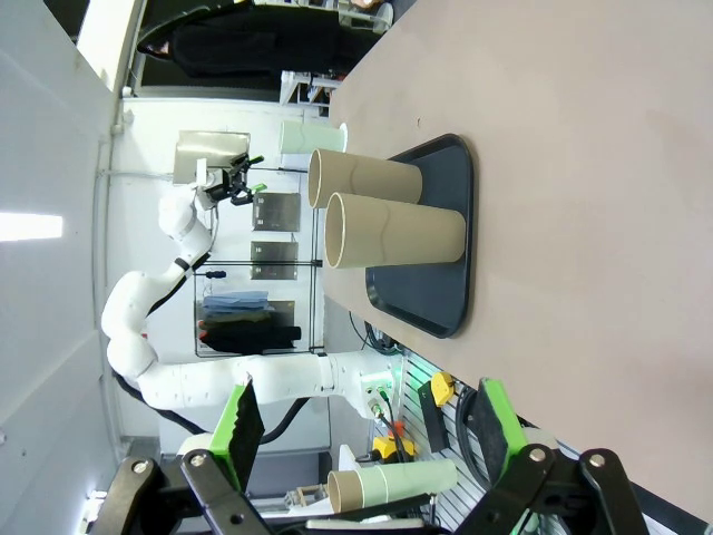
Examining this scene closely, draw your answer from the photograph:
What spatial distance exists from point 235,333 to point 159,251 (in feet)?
4.009

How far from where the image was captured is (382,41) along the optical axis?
72.9 centimetres

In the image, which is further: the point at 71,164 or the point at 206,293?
the point at 206,293

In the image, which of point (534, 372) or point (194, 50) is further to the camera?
point (194, 50)

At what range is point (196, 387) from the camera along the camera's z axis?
916mm

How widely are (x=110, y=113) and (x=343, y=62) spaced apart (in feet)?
9.976

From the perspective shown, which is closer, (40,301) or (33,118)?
(33,118)

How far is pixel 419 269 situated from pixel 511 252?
8.17 inches

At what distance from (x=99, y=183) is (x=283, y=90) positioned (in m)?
2.169

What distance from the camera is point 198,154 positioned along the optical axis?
4.071m

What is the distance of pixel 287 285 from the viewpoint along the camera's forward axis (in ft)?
14.384

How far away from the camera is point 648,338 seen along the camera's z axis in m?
0.242

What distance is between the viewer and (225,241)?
4202 millimetres

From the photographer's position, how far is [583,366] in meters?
0.304

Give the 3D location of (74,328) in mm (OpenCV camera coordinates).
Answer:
(-2598, 461, 3051)

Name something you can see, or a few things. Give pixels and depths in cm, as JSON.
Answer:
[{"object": "tan cups", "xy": [389, 234], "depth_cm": 43.6}]

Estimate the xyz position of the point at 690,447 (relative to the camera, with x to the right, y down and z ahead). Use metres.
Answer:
(0.229, 0.117, 0.194)

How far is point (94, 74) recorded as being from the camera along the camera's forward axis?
3000mm
